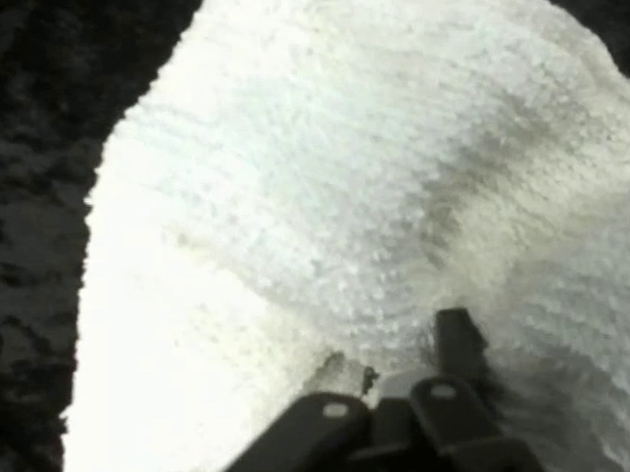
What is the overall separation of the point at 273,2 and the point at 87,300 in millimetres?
78

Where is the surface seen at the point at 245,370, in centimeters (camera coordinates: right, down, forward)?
(-1.5, 3.0, 16.4)

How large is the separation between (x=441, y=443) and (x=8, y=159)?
15.0 cm

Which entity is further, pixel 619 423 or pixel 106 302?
pixel 106 302

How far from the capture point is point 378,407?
128mm

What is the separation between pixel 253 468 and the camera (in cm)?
10.5

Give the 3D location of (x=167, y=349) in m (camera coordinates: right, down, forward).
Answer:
(-0.032, 0.025, 0.167)

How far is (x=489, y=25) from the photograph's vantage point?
0.143m

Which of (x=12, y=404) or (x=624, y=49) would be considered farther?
(x=12, y=404)

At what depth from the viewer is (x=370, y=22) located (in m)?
0.152

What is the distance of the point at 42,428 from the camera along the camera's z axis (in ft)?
0.743

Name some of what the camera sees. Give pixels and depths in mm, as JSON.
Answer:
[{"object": "white cloth", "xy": [342, 147], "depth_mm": 149}]

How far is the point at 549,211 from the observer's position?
0.146 meters

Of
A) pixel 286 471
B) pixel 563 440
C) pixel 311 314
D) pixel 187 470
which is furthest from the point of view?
pixel 187 470

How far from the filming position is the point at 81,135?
0.648ft

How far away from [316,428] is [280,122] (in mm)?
67

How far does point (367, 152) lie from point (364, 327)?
3.6 cm

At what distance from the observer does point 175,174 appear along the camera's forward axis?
0.154m
